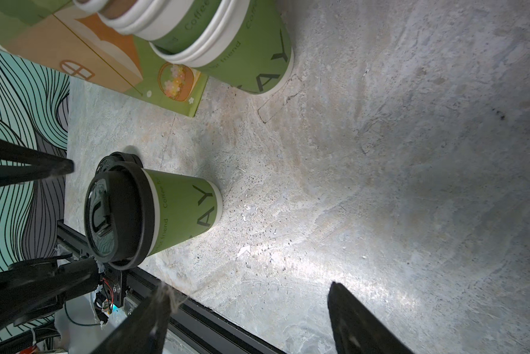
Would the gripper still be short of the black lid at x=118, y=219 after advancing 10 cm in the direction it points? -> no
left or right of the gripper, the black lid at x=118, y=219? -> left
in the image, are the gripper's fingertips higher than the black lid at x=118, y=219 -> No.
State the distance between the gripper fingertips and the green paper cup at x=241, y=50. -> I'd put it at 144 mm.
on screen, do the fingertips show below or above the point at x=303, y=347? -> The fingertips appear above the point at x=303, y=347 in the photo.
